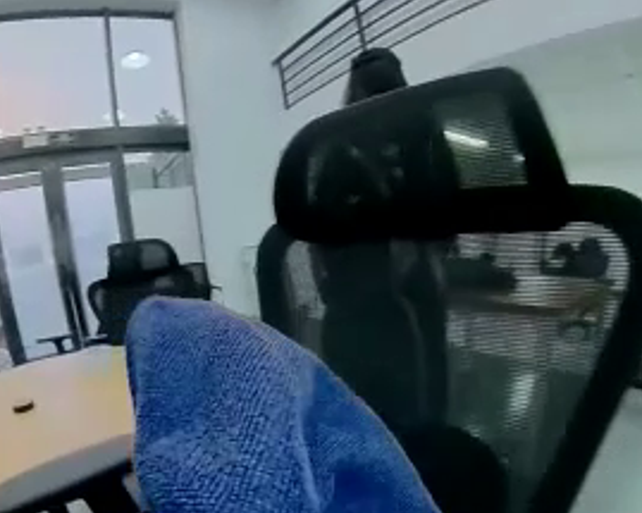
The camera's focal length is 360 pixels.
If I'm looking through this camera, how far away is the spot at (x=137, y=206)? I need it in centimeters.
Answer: 400.5 cm.
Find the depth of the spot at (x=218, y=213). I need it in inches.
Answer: 171.8 in.
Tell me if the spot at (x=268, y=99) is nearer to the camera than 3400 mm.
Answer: No.
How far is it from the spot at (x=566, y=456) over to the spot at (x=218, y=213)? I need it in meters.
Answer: 4.398 m.
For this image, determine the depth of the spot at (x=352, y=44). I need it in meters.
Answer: 3.873 m.
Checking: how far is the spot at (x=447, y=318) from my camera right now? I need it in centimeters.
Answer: 39.9 cm.
